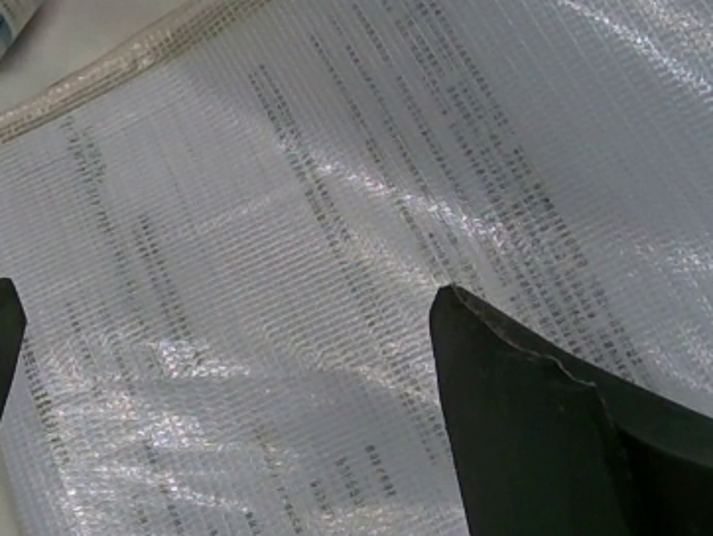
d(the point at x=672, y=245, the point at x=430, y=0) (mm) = 118
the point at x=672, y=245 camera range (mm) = 269
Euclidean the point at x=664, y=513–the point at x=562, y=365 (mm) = 36
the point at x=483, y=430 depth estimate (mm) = 125
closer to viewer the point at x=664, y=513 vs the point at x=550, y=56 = point at x=664, y=513
